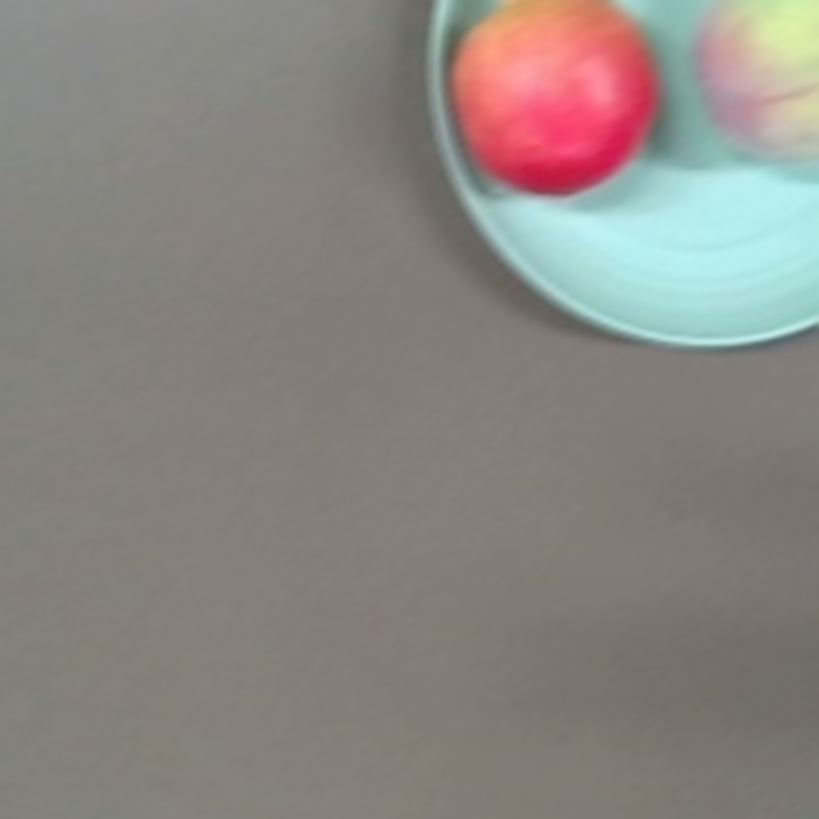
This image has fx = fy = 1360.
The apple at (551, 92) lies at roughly 499 millimetres from the camera.
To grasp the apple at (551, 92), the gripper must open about 78 millimetres.
